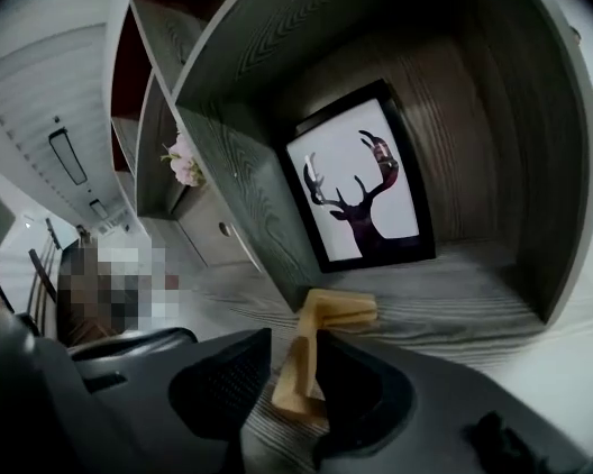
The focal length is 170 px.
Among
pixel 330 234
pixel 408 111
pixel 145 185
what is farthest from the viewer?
pixel 145 185

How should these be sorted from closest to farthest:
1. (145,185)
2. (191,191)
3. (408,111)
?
(408,111)
(145,185)
(191,191)

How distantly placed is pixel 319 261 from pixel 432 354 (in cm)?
18.0

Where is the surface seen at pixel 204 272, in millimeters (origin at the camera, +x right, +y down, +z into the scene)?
(-355, 134, 599)

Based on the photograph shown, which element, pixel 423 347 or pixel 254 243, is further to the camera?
pixel 254 243

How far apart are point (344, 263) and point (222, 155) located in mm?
200

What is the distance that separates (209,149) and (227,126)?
1.70 inches

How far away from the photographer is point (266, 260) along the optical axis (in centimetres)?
18.3

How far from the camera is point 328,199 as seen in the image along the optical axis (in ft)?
0.687

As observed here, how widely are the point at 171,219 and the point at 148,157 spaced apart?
407 mm

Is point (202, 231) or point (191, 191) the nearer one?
point (191, 191)

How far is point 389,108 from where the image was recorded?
0.138 metres

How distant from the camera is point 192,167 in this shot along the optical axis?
0.613ft

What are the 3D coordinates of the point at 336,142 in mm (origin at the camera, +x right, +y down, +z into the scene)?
(45, -109, 179)

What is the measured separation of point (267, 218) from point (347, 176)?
0.342 ft

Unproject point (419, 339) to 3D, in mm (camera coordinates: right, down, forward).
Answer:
(96, 78, 101)

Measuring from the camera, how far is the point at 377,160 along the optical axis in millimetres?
165

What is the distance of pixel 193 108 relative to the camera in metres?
0.135

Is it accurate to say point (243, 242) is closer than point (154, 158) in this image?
Yes

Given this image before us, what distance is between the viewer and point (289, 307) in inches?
7.67

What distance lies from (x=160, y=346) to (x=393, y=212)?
22.9 centimetres

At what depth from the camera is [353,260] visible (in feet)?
0.726

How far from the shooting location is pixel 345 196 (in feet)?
0.649
